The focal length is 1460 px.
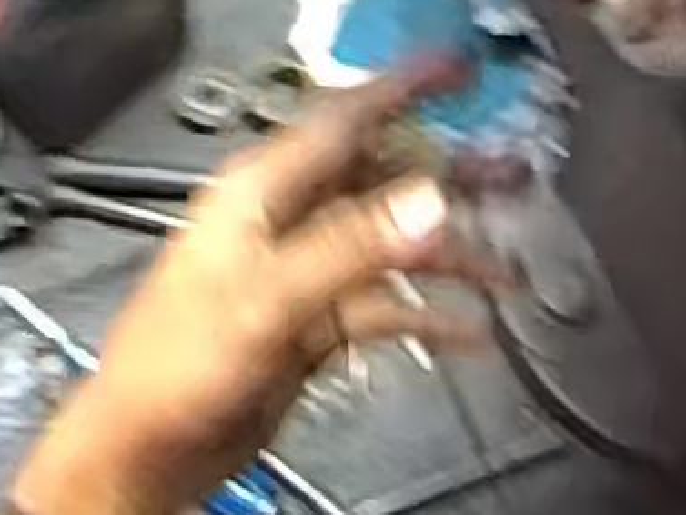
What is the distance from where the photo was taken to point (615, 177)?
72.5 cm

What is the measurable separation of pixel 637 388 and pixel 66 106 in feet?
1.03

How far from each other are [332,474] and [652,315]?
181 millimetres

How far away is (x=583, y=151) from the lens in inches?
29.42

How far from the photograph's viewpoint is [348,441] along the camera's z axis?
2.506ft

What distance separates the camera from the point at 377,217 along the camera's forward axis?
42.2cm

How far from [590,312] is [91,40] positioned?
0.28m

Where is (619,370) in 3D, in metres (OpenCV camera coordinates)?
(0.138, 0.057, 0.732)

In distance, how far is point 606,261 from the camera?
733 millimetres

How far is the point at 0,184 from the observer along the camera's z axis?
0.79 m

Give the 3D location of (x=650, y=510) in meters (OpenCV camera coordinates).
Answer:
(0.155, 0.128, 0.736)

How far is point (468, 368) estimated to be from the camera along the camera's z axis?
2.530 ft

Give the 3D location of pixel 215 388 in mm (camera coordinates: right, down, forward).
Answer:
(-37, 38, 421)

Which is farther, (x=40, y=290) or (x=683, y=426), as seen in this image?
(x=40, y=290)

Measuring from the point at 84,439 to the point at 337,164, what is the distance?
0.383 feet

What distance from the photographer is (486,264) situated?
49.1cm

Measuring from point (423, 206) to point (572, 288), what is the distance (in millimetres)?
336

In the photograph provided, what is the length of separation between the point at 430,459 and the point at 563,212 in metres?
0.14

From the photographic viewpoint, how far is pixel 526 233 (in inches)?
29.77
